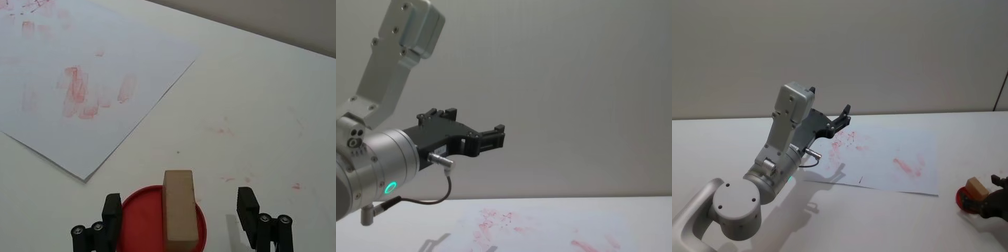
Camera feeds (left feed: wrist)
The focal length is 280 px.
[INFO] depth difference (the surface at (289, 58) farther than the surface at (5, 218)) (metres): 0.139
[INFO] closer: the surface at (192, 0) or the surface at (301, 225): surface at (301, 225)
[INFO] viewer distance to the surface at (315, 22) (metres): 0.343
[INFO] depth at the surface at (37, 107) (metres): 0.254
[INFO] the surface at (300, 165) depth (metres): 0.250
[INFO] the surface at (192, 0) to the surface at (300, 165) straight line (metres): 0.254
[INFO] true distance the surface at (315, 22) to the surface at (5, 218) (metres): 0.389
